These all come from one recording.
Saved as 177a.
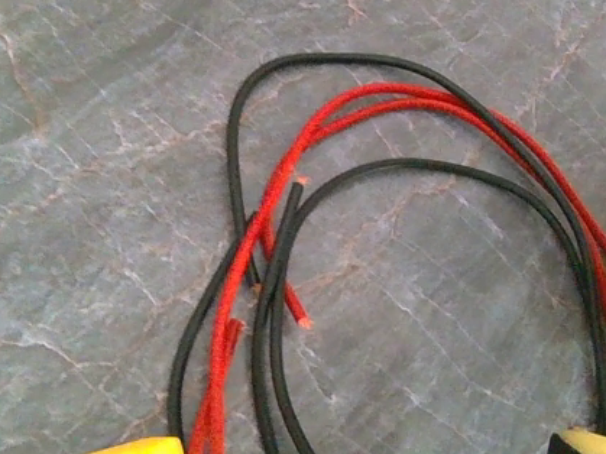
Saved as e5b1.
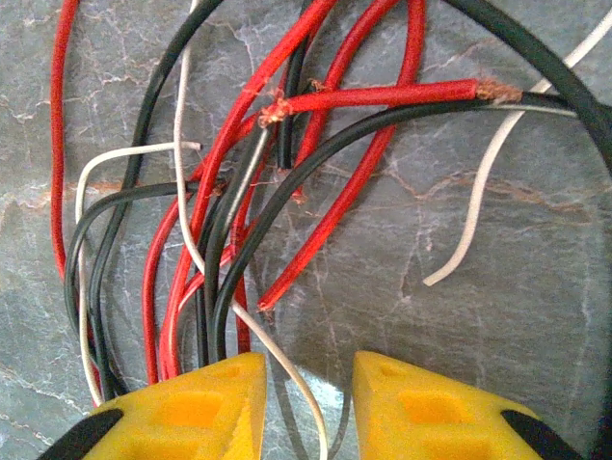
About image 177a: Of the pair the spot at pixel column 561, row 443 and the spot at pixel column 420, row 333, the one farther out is the spot at pixel column 420, row 333.
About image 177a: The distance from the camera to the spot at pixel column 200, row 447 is thirteen centimetres.
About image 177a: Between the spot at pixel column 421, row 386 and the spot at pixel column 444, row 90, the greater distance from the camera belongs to the spot at pixel column 444, row 90.
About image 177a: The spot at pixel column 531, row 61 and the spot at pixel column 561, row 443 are seventeen centimetres apart.
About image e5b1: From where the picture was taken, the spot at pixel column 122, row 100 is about eleven centimetres away.
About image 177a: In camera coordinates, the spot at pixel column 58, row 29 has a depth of seventeen centimetres.
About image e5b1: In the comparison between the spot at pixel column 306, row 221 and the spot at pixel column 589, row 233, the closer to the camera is the spot at pixel column 589, row 233.
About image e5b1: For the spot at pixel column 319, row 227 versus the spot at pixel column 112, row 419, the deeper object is the spot at pixel column 319, row 227.
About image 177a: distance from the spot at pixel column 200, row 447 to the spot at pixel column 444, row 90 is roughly fourteen centimetres
